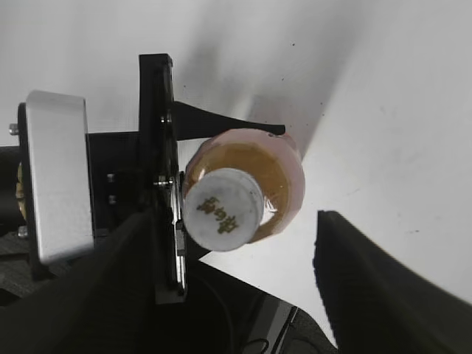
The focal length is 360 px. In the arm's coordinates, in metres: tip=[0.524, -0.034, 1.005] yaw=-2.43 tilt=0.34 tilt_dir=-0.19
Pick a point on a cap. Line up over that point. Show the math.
Cap: at (223, 210)
Where the gripper would land: (234, 239)
Error right in the image ~ -0.004 m
Error up in the image ~ 0.010 m
Image right, in the arm's axes = (cos(yaw), sin(yaw)) = (cos(-2.43), sin(-2.43)) = (-0.757, -0.653)
Image up, in the arm's axes = (-sin(yaw), cos(yaw)) = (0.653, -0.757)
Move = error right * image right + error up * image up = -0.004 * (-0.757, -0.653) + 0.010 * (0.653, -0.757) = (0.010, -0.005) m
Target = tip + move = (0.524, -0.034) + (0.010, -0.005) = (0.534, -0.039) m
Distance to move = sqrt(0.010**2 + (-0.005)**2) = 0.011 m
Already lined up (within 0.02 m)? 0.011 < 0.02, so yes
